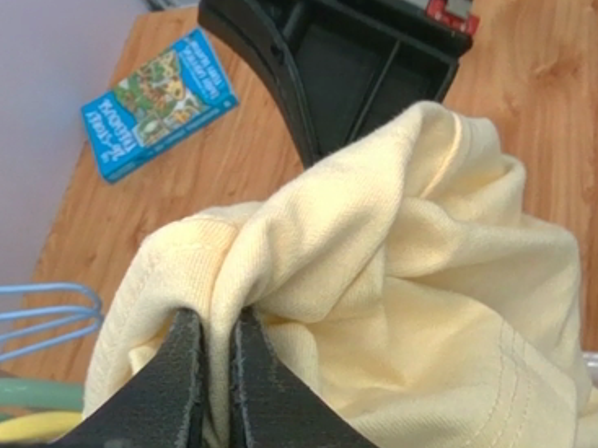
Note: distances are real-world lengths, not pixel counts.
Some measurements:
The distance from point (347, 336) to point (383, 328) is 10 mm.
Measured from the camera, point (269, 297) is 140 mm away.
Between point (285, 75) and point (383, 328), the nearer to the camera turns out to be point (383, 328).
From the viewpoint of this photo, point (347, 336) is 158 mm away.
Checking point (100, 127) against point (437, 52), the farther from the camera turns out to be point (100, 127).
The distance from point (269, 297) to point (100, 127) is 824 mm.
The distance between the camera and point (481, 250) comes out to 172 mm.
